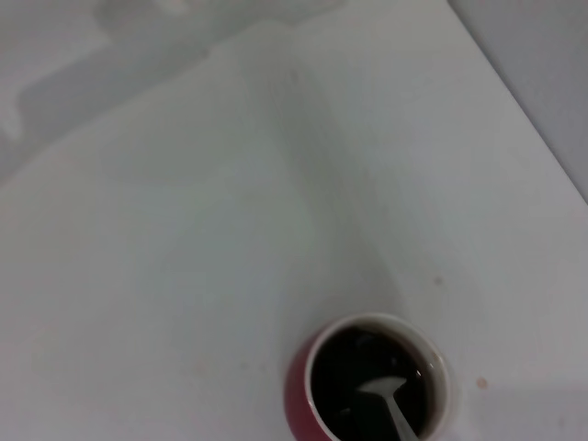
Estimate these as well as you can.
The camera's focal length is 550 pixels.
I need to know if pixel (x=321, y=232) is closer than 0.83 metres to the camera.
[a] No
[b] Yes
b
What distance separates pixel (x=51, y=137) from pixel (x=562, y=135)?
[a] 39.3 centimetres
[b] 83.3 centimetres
a
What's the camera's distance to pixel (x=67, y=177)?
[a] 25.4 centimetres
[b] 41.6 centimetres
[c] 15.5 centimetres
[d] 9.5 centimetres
b
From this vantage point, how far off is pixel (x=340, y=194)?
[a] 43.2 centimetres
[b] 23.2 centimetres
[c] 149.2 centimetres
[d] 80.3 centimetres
a
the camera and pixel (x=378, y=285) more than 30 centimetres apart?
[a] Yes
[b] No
a
